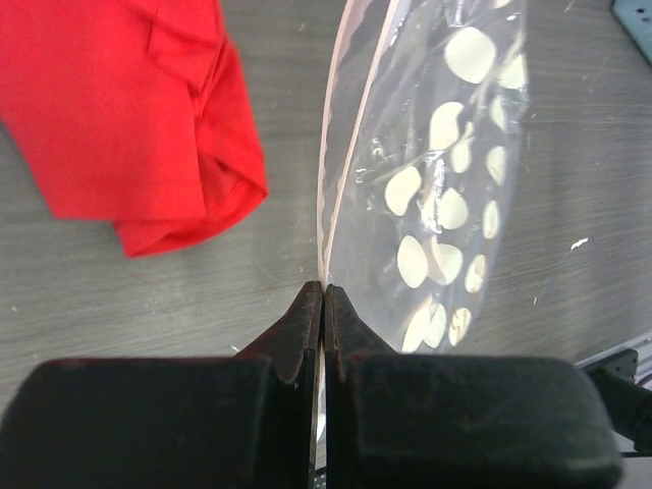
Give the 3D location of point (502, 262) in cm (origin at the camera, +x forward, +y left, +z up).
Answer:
(40.0, -17.7, -1.6)

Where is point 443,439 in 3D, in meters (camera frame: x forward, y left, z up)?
(0.031, -0.009, -0.015)

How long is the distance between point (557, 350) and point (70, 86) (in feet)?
1.726

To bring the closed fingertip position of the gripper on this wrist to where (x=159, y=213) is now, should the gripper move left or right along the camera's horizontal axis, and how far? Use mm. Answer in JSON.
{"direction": "left", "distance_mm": 95}

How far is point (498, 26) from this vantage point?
347mm

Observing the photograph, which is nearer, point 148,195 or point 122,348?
point 148,195

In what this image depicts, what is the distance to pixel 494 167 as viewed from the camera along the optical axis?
373mm

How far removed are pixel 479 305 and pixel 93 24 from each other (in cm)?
37.2

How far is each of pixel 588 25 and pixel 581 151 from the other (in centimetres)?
12.6

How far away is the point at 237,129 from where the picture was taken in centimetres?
25.3

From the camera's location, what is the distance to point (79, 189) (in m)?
0.215

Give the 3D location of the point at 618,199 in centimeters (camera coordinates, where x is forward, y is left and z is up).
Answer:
(48.0, -35.6, 5.7)

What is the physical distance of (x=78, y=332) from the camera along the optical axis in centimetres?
23.6

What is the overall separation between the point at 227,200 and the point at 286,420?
0.220 m

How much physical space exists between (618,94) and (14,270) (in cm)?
58.3

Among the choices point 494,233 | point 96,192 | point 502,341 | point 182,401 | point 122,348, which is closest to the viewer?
point 182,401

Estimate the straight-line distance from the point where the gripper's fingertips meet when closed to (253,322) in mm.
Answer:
151

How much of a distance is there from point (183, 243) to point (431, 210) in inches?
8.32

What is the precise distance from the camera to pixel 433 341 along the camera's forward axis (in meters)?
0.369

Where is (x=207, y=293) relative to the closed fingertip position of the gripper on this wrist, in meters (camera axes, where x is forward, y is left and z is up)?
(0.119, 0.078, -0.015)

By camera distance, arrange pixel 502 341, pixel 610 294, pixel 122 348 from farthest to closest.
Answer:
pixel 610 294, pixel 502 341, pixel 122 348

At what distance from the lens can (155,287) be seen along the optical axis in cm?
25.2

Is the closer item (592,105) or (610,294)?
(592,105)

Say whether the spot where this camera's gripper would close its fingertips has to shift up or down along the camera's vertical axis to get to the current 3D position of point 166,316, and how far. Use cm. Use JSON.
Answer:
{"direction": "down", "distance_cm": 2.9}

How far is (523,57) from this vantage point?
1.210 feet

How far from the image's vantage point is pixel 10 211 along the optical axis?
0.697 ft

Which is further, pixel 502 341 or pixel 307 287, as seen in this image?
pixel 502 341
